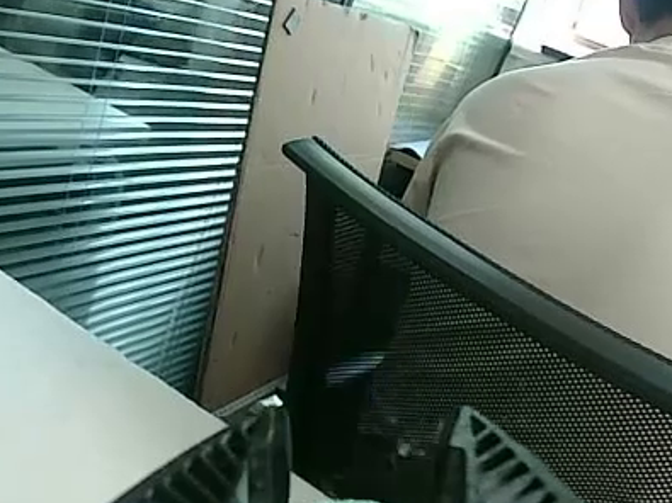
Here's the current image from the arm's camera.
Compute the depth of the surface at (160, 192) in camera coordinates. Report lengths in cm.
Approximately 112.2 centimeters
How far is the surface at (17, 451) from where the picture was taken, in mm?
Approximately 429 millimeters
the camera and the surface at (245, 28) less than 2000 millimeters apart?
Yes
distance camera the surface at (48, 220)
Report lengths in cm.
Approximately 97.2 centimeters
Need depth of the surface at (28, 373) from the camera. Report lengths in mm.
Approximately 494 millimeters
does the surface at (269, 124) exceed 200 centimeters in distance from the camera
No
